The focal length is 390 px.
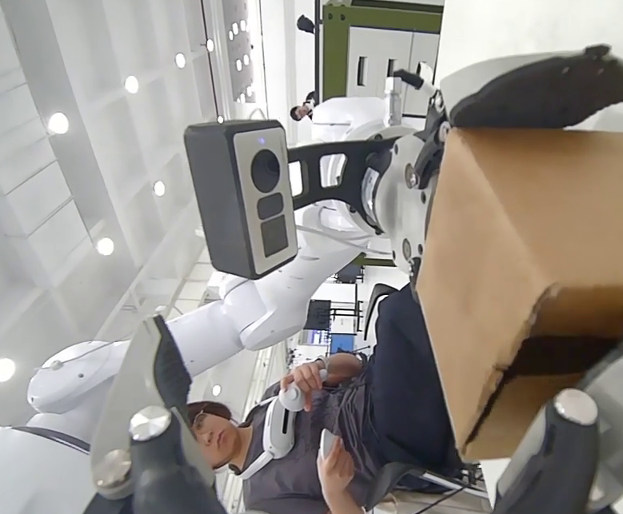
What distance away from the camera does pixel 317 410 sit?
101.0 centimetres

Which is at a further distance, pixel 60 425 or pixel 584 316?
pixel 60 425

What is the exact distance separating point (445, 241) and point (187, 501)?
99 millimetres

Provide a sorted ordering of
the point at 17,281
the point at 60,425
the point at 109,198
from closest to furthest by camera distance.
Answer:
the point at 60,425 < the point at 17,281 < the point at 109,198

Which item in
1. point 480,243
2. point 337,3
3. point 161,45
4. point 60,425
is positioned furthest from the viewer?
point 161,45

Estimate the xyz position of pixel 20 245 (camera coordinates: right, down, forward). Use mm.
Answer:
(-3307, -126, 4752)

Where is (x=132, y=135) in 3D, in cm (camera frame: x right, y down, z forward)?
(-252.9, -171.3, 589.9)

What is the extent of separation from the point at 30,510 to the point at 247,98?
25.464 ft

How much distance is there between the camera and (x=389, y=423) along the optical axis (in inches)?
30.75

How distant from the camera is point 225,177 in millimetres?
166

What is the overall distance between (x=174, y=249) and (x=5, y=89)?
2.814 metres

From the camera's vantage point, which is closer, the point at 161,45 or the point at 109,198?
the point at 109,198

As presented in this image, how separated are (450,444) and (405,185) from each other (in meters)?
0.726

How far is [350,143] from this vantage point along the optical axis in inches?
9.17

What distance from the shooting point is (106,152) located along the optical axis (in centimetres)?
553.0

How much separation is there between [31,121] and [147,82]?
1765 millimetres

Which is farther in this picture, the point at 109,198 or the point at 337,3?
the point at 109,198

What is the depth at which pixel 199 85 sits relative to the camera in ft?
23.504

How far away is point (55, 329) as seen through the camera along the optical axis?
4.960 metres

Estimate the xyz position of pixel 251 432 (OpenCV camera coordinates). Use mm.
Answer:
(-180, 494, 1082)

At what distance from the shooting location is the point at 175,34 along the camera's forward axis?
6501mm

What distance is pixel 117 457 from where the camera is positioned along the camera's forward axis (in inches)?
3.26

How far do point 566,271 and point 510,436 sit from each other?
0.224 ft
